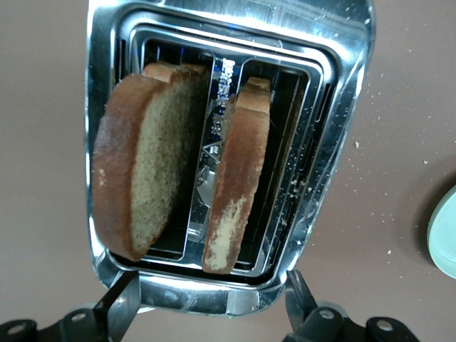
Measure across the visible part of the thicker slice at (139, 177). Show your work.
Actual size: about 10.3 cm
Edges: (123, 257), (163, 62)
Apparent size = sqrt((163 - 123)^2 + (257 - 62)^2) = 199 px
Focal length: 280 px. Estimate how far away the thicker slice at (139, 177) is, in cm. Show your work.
Distance = focal length * actual size / apparent size = 280 * 10.3 / 199 = 14.5 cm
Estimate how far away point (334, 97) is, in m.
0.150
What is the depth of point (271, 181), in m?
0.176
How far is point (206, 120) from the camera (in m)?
0.154
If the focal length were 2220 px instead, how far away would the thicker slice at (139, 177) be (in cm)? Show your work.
Distance = focal length * actual size / apparent size = 2220 * 10.3 / 199 = 114.9 cm
